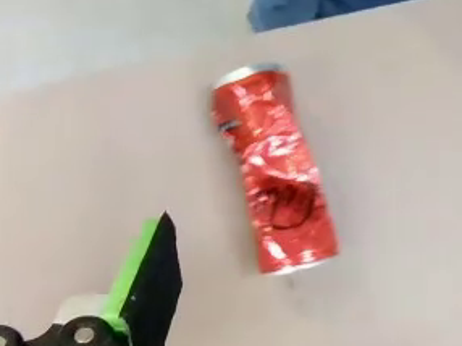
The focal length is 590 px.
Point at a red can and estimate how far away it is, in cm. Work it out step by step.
Pixel: (252, 99)
Edge pixels: (242, 68), (304, 267)
Size in the image = sqrt((304 - 242)**2 + (267 - 68)**2) = 208 px
Real size ~ 12.7 cm
Distance = focal length * real size / size in the image = 590 * 12.7 / 208 = 36.0 cm
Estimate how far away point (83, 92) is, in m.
0.39
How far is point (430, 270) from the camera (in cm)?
39.3
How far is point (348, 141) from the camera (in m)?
0.41
